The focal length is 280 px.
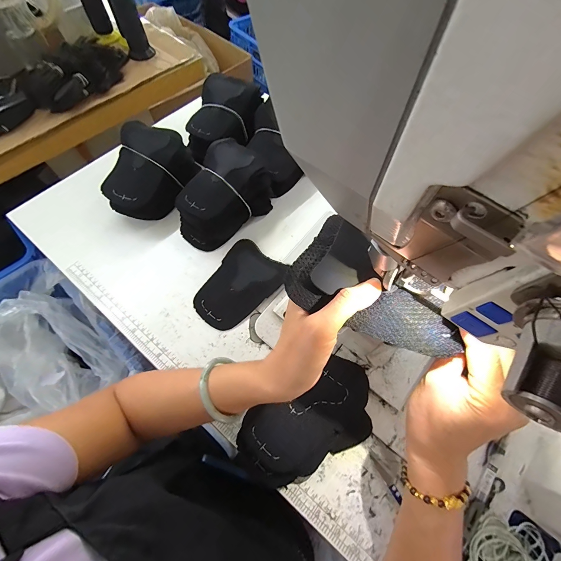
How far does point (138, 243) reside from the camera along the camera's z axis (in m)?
0.456

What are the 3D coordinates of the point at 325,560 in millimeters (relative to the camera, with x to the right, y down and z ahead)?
(66, 410, 418)

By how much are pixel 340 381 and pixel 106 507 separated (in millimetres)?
241

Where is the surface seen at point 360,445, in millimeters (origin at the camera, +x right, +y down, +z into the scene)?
(95, 198, 341)

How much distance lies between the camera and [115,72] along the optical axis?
22.89 inches

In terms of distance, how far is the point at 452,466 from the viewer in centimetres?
20.4

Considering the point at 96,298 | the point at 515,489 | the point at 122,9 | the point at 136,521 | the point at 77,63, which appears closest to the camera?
the point at 136,521

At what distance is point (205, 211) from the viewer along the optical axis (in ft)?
1.361

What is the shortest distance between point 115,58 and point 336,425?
792mm

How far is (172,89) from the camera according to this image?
0.670m

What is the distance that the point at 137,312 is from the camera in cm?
40.7

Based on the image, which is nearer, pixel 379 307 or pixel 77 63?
pixel 379 307

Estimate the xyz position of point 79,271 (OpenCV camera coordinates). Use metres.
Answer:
(-0.298, -0.014, 0.423)

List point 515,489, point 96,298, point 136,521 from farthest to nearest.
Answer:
point 96,298 > point 515,489 > point 136,521

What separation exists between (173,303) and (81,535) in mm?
265

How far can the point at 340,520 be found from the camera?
0.308 metres

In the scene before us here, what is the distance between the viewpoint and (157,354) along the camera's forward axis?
1.248 ft

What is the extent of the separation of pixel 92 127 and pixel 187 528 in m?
0.712

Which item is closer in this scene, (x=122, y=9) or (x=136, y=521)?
(x=136, y=521)

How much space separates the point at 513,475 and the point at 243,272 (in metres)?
0.411

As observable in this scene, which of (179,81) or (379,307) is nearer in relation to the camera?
(379,307)

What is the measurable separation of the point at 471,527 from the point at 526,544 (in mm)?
54

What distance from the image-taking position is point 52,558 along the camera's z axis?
164 mm
